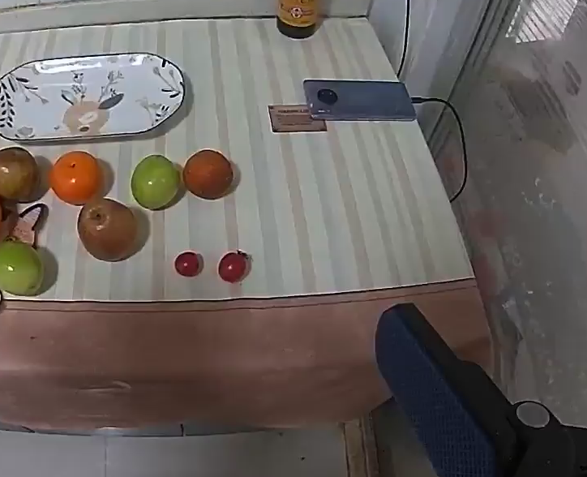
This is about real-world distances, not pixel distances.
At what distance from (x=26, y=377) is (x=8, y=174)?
0.757 ft

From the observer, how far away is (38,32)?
68.2cm

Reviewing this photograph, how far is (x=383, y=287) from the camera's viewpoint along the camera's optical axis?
0.55 meters

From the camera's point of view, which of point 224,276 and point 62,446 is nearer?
point 224,276

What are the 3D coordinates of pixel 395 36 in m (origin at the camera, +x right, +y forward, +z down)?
(0.192, 0.819, -0.341)

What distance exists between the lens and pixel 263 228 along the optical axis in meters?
0.56

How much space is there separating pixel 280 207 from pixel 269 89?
0.20 meters

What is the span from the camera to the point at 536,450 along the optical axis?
77mm

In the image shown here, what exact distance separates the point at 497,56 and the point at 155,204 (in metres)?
0.52

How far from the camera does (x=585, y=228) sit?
0.53m

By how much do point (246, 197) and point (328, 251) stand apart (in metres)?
0.12

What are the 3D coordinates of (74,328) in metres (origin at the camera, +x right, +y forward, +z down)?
(-0.217, 0.470, 0.097)

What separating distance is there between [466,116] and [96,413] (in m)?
0.67

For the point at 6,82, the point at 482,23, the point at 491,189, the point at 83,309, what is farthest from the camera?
the point at 491,189

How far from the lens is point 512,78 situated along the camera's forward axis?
0.63 metres

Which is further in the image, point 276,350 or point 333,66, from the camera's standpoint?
point 333,66

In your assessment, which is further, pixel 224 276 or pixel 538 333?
pixel 538 333

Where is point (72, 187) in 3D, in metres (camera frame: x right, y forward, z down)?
(-0.243, 0.514, -0.053)

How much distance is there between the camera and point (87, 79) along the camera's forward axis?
0.63 m

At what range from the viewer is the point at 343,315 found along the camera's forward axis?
52.9cm

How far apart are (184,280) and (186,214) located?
0.08 m

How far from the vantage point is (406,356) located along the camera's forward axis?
113mm

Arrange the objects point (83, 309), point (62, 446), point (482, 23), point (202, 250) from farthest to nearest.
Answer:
point (62, 446) → point (482, 23) → point (202, 250) → point (83, 309)
